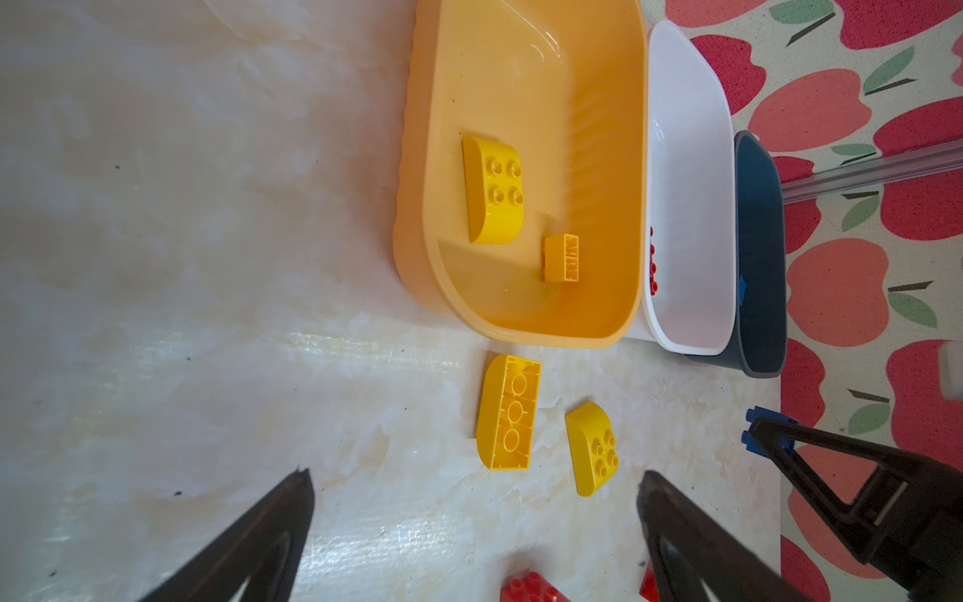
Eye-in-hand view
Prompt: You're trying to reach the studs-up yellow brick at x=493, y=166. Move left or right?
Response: Right.

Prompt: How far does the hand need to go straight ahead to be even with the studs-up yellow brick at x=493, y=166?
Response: 15.6 centimeters.

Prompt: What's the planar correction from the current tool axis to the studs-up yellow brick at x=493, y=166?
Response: Right: 1.4 centimeters, up: 6.1 centimeters.

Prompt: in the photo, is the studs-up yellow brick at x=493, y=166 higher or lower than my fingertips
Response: Higher.

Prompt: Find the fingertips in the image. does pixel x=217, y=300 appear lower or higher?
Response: Higher.

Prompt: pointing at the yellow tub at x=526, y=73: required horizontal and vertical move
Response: Right: 4.4 centimeters, up: 11.3 centimeters.

